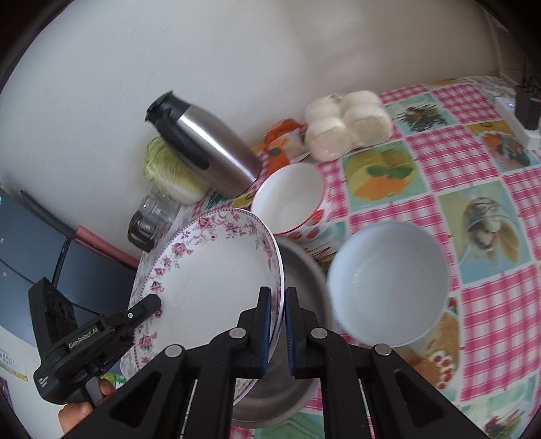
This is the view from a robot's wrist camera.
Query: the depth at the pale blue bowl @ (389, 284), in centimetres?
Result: Maybe 17.8 cm.
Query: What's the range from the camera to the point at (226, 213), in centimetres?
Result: 18.9 cm, roughly.
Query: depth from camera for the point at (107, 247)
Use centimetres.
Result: I'd estimate 119.2 cm.
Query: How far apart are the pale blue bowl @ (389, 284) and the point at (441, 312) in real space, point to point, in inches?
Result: The distance is about 2.6 in.
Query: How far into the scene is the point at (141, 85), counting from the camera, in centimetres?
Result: That's 36.2 cm.
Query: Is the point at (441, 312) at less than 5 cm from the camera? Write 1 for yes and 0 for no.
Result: 0
